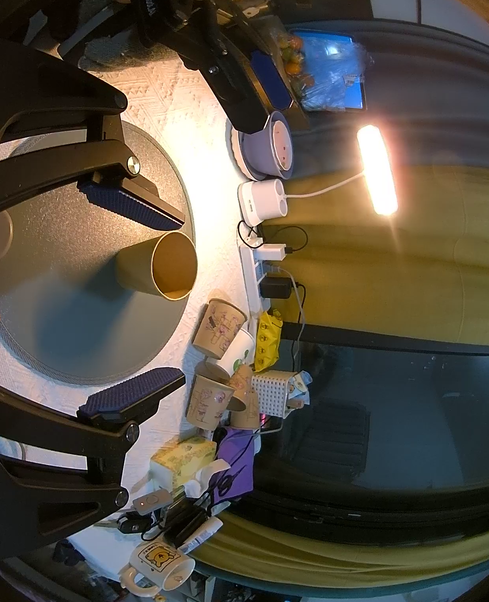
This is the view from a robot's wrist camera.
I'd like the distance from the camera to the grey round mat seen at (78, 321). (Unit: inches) 8.3
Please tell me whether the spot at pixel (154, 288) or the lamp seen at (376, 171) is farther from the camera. lamp seen at (376, 171)
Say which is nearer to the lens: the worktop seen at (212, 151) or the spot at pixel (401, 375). worktop seen at (212, 151)
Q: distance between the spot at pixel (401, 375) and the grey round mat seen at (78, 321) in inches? 30.4
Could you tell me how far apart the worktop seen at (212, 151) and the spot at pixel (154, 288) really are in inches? 12.4
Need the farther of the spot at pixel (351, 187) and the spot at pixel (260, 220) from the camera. spot at pixel (260, 220)
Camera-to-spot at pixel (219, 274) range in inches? 18.0
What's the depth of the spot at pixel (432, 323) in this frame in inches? 15.4
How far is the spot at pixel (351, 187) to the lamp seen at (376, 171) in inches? 5.0
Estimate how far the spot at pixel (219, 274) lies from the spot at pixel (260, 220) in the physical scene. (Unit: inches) 7.7
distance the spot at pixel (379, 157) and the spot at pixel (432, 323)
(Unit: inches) 13.3
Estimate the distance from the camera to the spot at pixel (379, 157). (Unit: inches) 11.6
